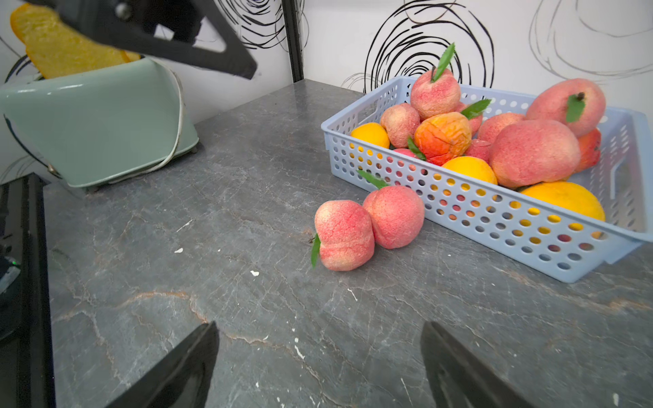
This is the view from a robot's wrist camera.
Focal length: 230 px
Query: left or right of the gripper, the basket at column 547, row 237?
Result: right
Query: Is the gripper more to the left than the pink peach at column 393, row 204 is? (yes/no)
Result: yes
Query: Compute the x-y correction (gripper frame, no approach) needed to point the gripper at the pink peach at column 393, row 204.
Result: 7.7cm to the right, 2.4cm down
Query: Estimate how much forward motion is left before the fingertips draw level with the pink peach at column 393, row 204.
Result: about 15.7cm
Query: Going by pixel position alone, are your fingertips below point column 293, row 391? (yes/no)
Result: no
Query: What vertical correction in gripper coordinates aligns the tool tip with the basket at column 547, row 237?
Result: 3.6cm down
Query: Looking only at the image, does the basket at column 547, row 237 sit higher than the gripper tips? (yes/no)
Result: yes
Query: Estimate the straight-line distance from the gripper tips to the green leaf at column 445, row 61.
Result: about 38.4cm
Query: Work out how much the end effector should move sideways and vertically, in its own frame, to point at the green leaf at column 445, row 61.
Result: 18.0cm to the right, 11.1cm up
